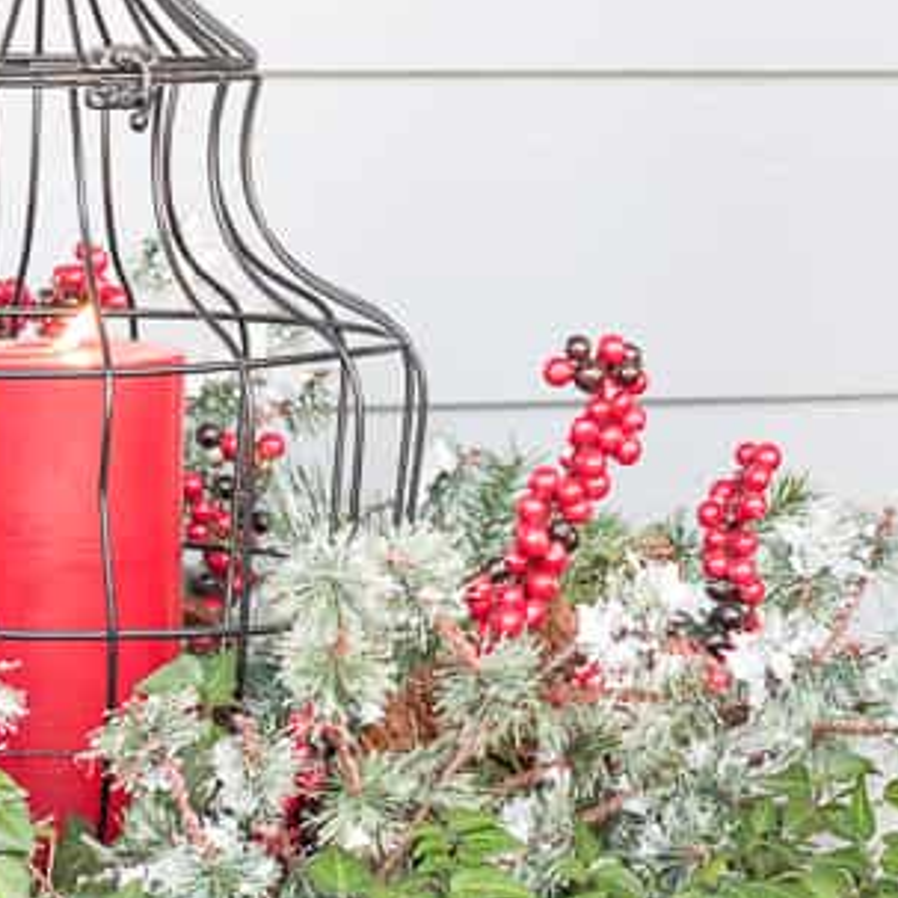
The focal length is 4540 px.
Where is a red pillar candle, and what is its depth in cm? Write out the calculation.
Position in the image: (57, 529)
Edge pixels: (57, 339), (69, 813)
Apparent size = √((69 - 57)² + (813 - 339)²) = 474 px
Physical size ≈ 15.8 cm
Distance from the camera = focal length · physical size / apparent size = 4540 · 15.8 / 474 = 151.3 cm
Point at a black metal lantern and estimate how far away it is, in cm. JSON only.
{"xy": [42, 188], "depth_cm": 179.1}
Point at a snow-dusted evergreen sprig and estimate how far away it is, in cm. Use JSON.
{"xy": [555, 694], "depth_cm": 147.6}
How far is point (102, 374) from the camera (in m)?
1.49
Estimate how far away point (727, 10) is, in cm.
184.3
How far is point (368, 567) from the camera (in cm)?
139.5
